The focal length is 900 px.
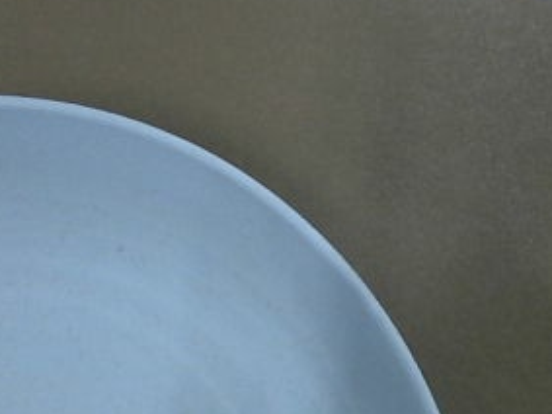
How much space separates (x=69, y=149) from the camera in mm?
213

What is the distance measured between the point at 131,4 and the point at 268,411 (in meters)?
0.12

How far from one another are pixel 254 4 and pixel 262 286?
83 millimetres

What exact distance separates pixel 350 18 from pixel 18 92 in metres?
0.09

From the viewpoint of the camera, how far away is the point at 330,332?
18.9 centimetres

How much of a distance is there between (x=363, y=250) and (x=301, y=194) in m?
0.02

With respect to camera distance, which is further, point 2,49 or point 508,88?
point 2,49

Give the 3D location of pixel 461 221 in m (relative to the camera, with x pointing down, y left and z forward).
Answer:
(0.003, -0.045, 0.215)

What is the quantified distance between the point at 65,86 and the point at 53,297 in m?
0.06

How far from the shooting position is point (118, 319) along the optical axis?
0.21 metres

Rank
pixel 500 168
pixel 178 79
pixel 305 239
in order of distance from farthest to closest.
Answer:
pixel 178 79, pixel 500 168, pixel 305 239

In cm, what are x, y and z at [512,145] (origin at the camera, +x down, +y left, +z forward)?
(-1.5, -5.8, 21.9)

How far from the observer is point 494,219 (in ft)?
0.70

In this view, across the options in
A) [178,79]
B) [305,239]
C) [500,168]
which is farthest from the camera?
[178,79]

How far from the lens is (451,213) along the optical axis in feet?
0.71

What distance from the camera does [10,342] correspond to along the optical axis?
0.22 meters

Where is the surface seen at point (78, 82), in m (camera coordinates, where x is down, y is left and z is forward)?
(-0.032, 0.051, 0.244)

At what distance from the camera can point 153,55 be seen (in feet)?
0.80

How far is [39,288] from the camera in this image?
21.9 centimetres

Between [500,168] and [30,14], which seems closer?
[500,168]

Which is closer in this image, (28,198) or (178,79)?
(28,198)

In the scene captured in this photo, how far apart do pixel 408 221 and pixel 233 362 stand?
54mm

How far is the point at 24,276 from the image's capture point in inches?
8.67
